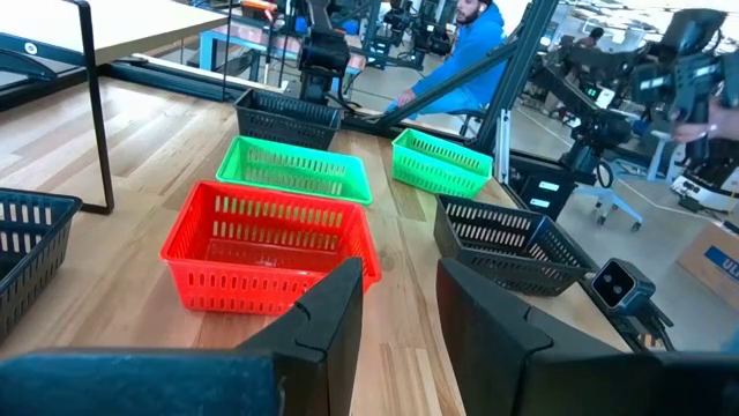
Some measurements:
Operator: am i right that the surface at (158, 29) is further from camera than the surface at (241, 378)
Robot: yep
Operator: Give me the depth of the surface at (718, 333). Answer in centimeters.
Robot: 204.6
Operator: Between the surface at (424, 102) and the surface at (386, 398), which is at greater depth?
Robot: surface at (424, 102)
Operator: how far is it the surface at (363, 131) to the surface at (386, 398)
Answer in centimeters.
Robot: 57.9
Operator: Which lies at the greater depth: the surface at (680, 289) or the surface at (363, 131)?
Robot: surface at (680, 289)
